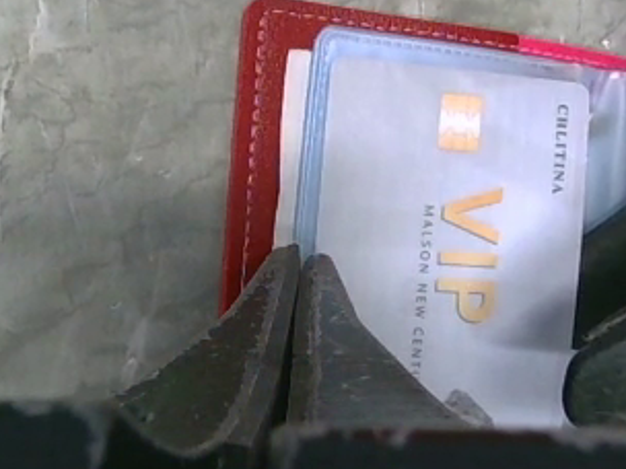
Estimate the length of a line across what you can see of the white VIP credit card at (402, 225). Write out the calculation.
Actual size ~ 5.8 cm
Opposite edges: (298, 215), (579, 244)
Size in pixels = sqrt((579 - 298)**2 + (244 - 215)**2) = 282 px
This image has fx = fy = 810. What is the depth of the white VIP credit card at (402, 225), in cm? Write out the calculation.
Depth = focal length * actual size / size in pixels = 810 * 5.8 / 282 = 16.7 cm
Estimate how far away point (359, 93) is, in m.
0.153
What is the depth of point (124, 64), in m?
0.141
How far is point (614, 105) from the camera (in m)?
0.189
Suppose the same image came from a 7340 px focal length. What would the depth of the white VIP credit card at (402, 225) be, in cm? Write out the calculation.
Depth = focal length * actual size / size in pixels = 7340 * 5.8 / 282 = 151.0 cm
